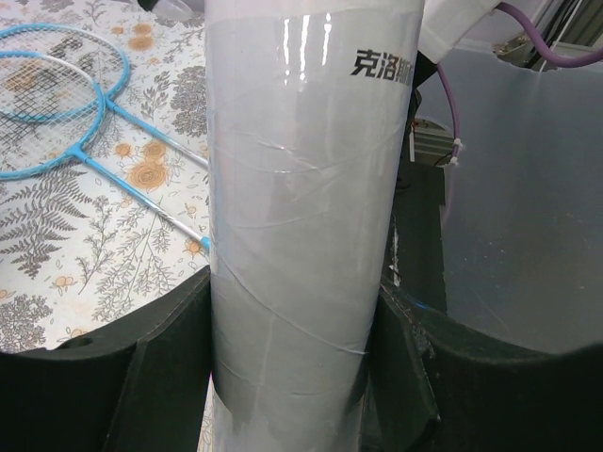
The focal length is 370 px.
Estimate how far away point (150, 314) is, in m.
0.094
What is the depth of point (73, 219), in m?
0.405
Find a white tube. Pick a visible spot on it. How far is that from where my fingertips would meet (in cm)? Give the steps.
Where the fingertips would meet: pixel (290, 274), depth ~ 14.9 cm
White tube: pixel (308, 101), depth ~ 8.2 cm
Forward = object depth - fingertip depth = 8.2 - 14.9 = -6.7 cm
Right of the fingertips ~ 0.5 cm
Down from the fingertips ~ -4.7 cm
Total distance = sqrt(forward**2 + right**2 + down**2) = sqrt((-6.7)**2 + 0.5**2 + (-4.7)**2) = 8.2 cm
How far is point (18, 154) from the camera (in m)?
0.446
